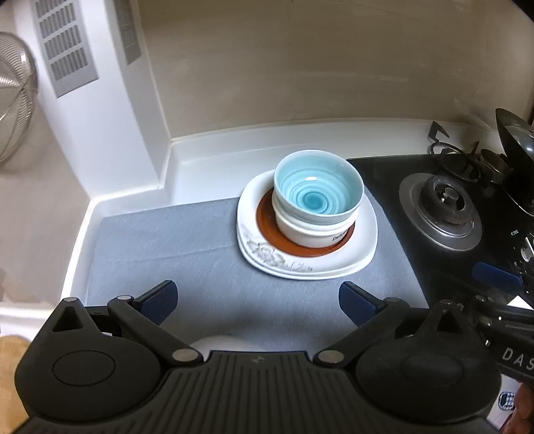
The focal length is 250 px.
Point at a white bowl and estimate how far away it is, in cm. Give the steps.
Pixel: (304, 234)
Edge pixels: (275, 216), (347, 231)
Span in the image = √((347 − 275)² + (231 − 216)²) = 74 px
Actual span ≈ 9.7 cm
Distance from the camera = focal length × actual span ÷ span in the image = 250 × 9.7 ÷ 74 = 32.8 cm
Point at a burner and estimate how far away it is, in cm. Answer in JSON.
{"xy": [436, 204], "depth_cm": 35.4}
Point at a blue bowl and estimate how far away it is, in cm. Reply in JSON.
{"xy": [319, 189], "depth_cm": 35.6}
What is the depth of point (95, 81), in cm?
23.7
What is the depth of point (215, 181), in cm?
46.9
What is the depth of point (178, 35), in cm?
32.4
